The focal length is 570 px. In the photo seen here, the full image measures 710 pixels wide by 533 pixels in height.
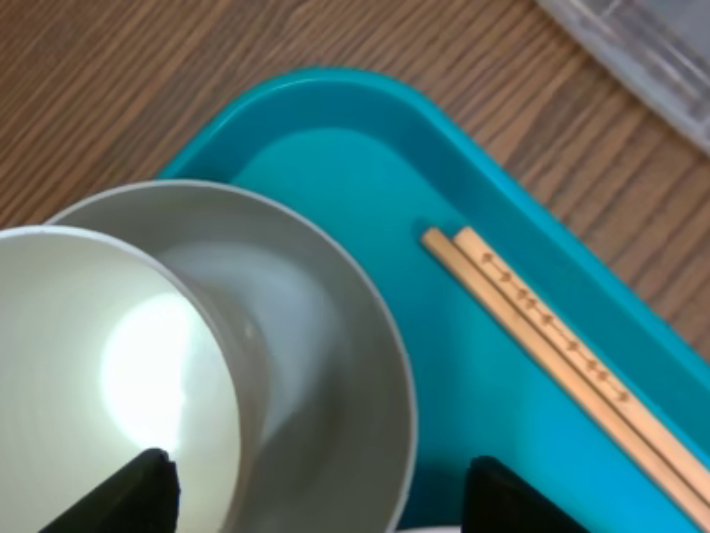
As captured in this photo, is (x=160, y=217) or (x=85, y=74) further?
(x=85, y=74)

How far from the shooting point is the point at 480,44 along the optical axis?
0.19 metres

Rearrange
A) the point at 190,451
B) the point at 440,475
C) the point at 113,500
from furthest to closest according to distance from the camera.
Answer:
the point at 440,475, the point at 190,451, the point at 113,500

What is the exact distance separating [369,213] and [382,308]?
55mm

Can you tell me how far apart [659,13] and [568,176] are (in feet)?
0.19

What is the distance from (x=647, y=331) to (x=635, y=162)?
0.182ft

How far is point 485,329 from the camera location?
0.18 meters

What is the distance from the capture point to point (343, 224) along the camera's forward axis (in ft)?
0.61

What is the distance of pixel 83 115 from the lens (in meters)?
0.20

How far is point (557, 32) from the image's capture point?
0.19m

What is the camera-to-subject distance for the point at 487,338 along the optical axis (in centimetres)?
18.5

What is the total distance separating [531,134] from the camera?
191 mm

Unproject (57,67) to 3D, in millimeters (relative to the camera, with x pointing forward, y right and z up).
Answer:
(196, -106, 70)

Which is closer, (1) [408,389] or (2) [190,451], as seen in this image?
(1) [408,389]

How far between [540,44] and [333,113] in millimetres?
72

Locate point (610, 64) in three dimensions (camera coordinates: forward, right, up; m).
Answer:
(0.185, 0.080, 0.063)

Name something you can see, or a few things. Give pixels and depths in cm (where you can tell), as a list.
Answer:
- small white bowl [320, 347]: 17.5 cm
- white cup [39, 400]

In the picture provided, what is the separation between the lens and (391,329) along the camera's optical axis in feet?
0.46
